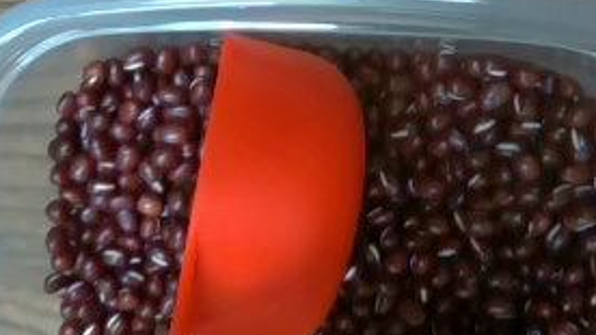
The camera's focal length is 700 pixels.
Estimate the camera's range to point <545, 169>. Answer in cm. 16.4 centimetres.
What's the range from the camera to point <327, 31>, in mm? Looks like 171 millimetres.
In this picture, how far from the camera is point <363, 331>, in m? Somewhere near 0.183 metres.
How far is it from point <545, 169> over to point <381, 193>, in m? It comes to 0.037 metres.
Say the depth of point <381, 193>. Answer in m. 0.179 metres.
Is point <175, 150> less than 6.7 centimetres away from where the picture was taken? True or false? false
